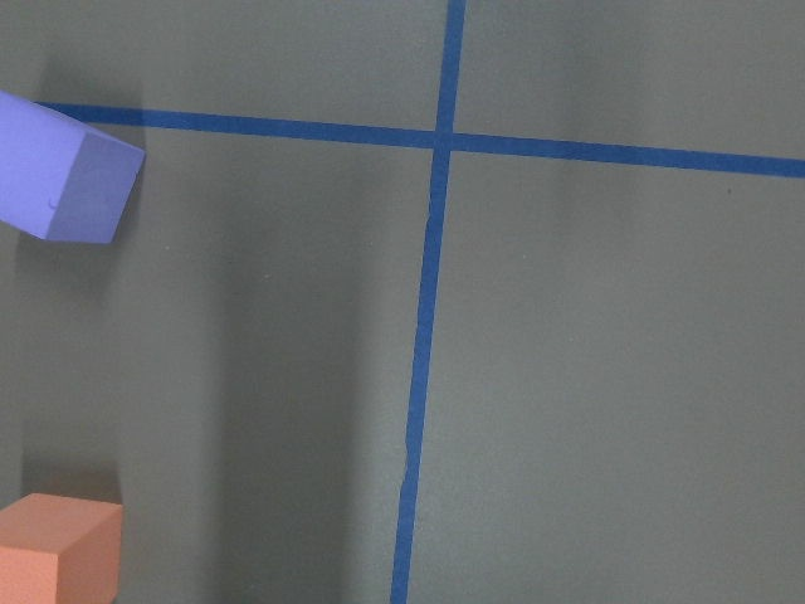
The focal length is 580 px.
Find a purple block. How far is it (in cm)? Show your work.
Pixel: (68, 175)
Edges: (29, 234), (73, 120)
Span in the image = √((73 − 29)² + (234 − 120)²) = 122 px
Physical span ≈ 6.2 cm
Distance from the camera = focal length × physical span ÷ span in the image = 580 × 6.2 ÷ 122 = 29.5 cm
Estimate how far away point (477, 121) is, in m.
0.336
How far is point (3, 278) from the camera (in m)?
0.360
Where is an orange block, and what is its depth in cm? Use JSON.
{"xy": [59, 541], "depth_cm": 31.6}
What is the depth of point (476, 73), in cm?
33.4
